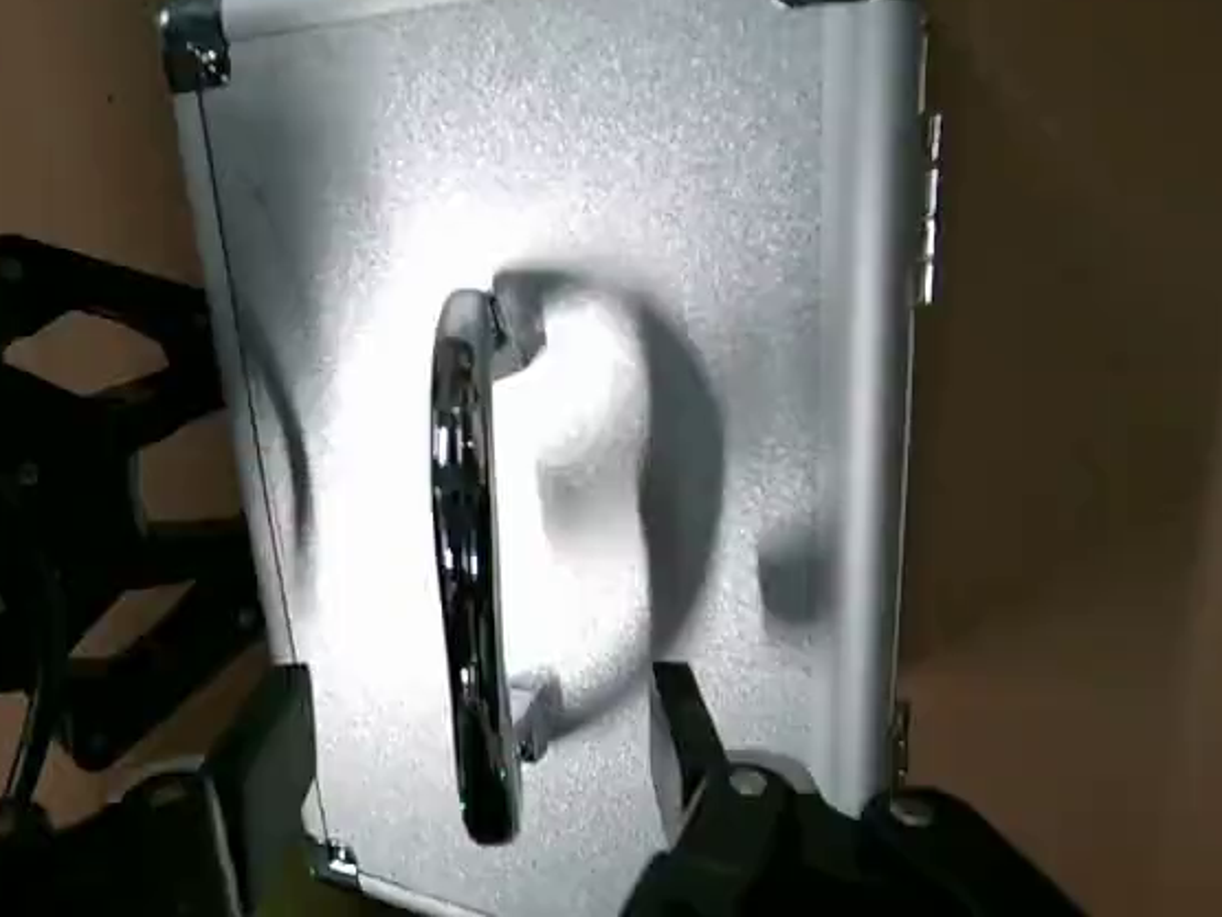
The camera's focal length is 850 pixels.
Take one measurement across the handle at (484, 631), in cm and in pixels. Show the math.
Actual span ~ 10.5 cm
Edges: (482, 843), (488, 291)
Apparent span = sqrt((488 - 482)**2 + (843 - 291)**2) = 552 px
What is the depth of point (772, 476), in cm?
16.3
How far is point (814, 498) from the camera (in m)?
0.162
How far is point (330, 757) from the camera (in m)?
0.232
